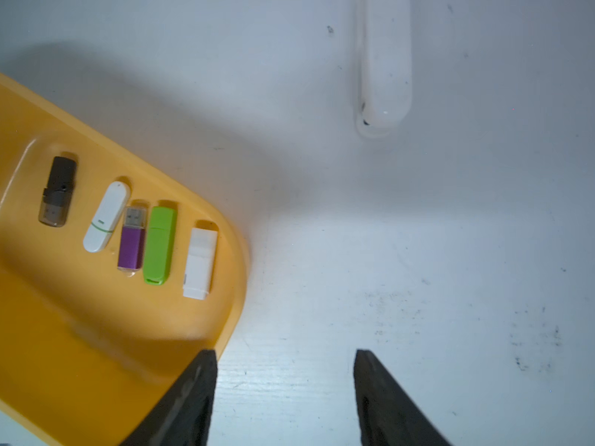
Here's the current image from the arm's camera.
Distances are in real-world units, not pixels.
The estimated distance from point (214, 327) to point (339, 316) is 101 mm.
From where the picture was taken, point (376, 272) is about 200 mm away.
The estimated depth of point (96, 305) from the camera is 199 mm.
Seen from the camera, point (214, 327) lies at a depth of 198 mm.
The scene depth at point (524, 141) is 202 mm.
